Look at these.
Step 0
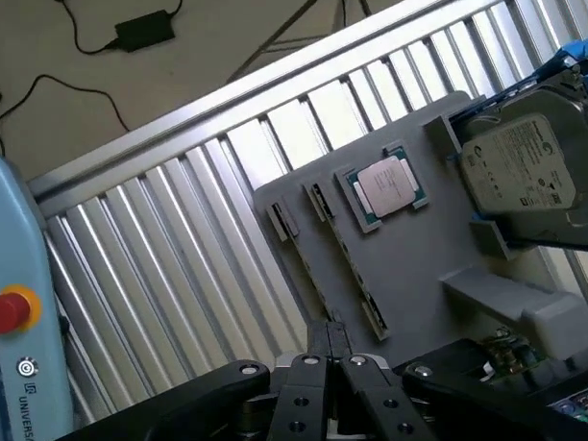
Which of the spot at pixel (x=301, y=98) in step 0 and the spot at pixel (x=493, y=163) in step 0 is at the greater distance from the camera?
the spot at pixel (x=301, y=98) in step 0
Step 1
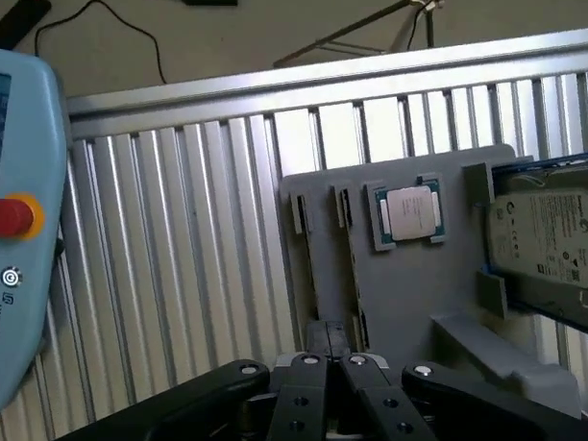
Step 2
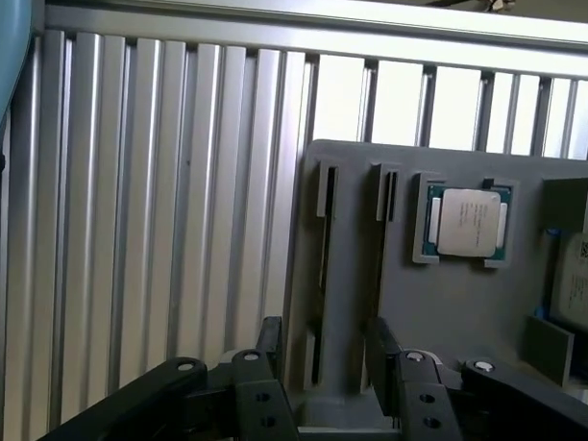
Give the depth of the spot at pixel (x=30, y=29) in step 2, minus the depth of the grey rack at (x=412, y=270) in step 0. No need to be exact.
-4 in
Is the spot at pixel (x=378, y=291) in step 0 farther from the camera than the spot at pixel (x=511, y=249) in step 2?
yes
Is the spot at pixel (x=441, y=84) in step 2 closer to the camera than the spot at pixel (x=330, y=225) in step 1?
yes
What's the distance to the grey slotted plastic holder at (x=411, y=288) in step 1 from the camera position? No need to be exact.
13 in
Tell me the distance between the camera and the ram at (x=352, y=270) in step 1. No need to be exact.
13 in
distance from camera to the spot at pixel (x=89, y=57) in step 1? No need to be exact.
48 in
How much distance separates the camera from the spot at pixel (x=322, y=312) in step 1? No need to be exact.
13 in
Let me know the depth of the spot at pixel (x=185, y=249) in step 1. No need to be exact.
13 in
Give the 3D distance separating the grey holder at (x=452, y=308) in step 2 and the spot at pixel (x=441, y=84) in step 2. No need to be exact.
6 in
